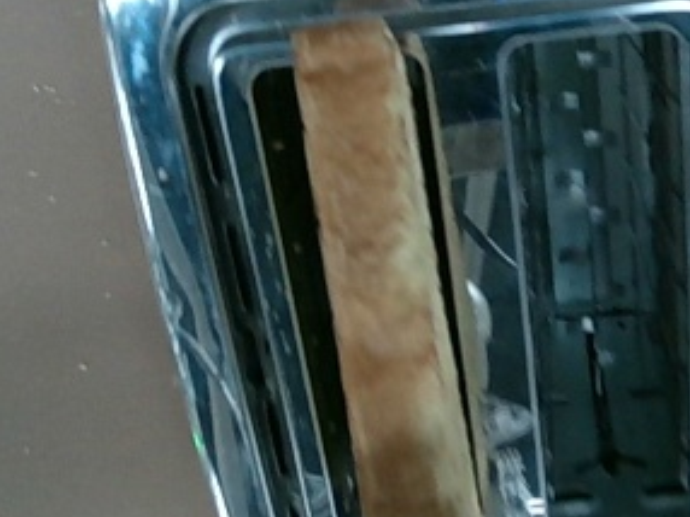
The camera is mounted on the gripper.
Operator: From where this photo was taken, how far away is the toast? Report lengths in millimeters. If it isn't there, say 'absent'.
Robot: 170 mm
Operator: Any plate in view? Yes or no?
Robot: No
